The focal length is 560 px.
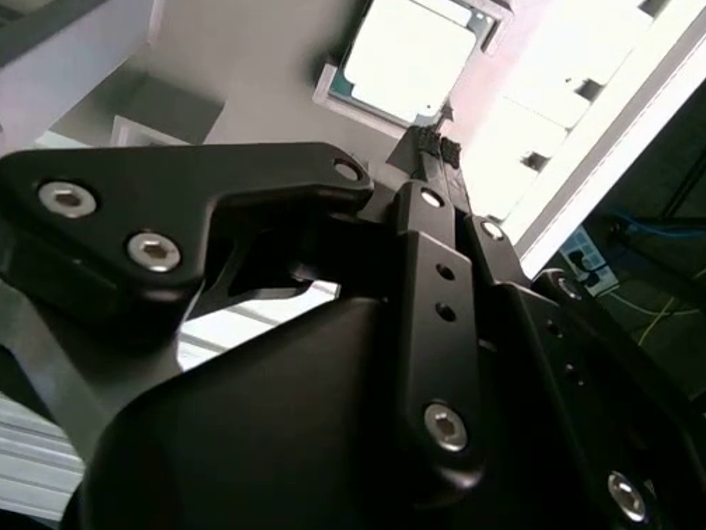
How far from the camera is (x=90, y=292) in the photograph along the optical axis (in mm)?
71

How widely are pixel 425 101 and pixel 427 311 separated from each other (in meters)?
0.16

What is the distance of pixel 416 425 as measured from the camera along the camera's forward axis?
0.07 m

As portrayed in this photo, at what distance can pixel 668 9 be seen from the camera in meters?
0.21

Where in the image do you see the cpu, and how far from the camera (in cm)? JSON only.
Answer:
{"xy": [408, 56], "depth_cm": 21.3}

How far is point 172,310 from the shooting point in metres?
0.07

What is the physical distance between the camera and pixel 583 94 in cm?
24.0

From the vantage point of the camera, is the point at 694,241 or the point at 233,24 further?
the point at 694,241

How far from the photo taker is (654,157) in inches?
44.33

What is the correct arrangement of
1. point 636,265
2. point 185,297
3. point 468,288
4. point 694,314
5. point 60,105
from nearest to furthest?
point 185,297 < point 468,288 < point 60,105 < point 636,265 < point 694,314

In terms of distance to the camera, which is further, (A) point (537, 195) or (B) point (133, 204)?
(A) point (537, 195)

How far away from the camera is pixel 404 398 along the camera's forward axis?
7.1 cm

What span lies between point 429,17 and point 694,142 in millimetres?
1129

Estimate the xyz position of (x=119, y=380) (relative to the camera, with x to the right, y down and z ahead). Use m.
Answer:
(-0.030, 0.015, 0.072)

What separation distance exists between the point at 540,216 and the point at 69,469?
0.42m

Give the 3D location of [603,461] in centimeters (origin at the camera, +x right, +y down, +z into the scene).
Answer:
(3.6, 2.8, 7.7)

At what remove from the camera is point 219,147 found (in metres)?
0.10
